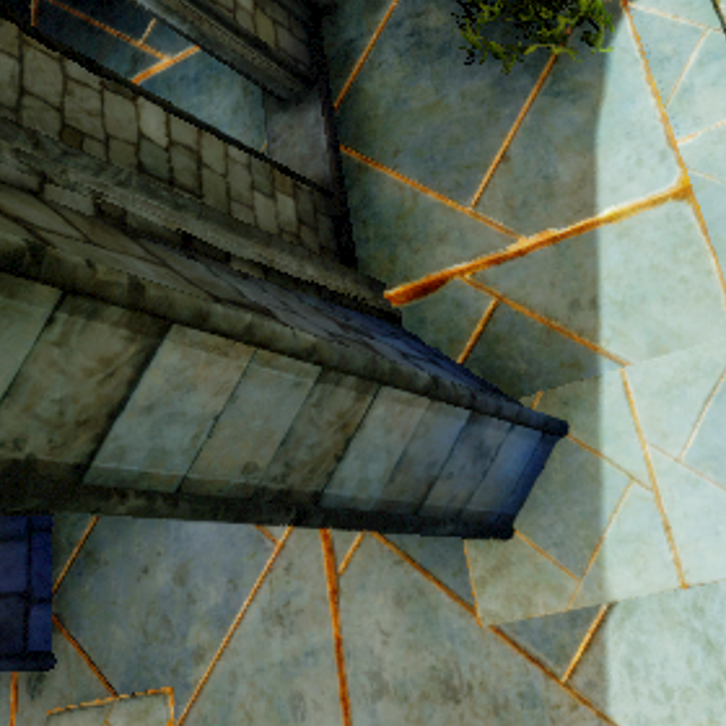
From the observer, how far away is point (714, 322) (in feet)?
14.1

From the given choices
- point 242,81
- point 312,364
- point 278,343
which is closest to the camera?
point 278,343

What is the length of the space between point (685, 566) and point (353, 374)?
2162 millimetres

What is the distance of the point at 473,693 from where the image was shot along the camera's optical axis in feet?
15.8

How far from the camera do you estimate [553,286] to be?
4.82m

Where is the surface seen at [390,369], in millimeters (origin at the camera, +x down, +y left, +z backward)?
(-2, -124, -3363)

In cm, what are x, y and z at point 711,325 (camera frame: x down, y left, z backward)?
(-22, -187, -430)

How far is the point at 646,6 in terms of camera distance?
15.6ft

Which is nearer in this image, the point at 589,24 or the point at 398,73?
the point at 589,24

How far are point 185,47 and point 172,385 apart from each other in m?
5.13

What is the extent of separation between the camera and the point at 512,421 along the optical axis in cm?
420

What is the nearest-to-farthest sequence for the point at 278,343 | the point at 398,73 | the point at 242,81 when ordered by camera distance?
the point at 278,343
the point at 398,73
the point at 242,81

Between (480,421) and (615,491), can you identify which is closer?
(480,421)

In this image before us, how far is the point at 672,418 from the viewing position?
4361 mm

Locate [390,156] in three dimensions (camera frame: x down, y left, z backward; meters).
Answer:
(-1.45, -0.20, -5.60)

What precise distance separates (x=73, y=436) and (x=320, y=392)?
0.92 m

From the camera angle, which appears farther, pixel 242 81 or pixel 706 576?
pixel 242 81

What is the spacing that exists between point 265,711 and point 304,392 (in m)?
3.05

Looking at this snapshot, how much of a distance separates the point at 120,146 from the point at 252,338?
1752 millimetres

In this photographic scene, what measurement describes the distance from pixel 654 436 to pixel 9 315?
10.8 feet

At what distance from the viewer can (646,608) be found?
14.3 ft

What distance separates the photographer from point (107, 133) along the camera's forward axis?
3964 millimetres

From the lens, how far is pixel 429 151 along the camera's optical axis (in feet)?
17.8
